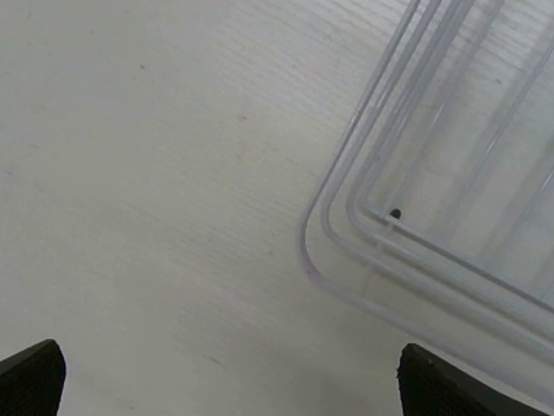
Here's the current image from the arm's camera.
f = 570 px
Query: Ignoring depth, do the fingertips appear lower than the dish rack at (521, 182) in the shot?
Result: yes
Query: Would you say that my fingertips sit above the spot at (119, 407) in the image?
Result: yes
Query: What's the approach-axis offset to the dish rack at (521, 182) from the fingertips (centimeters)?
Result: 14.6
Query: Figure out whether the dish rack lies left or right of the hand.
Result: right
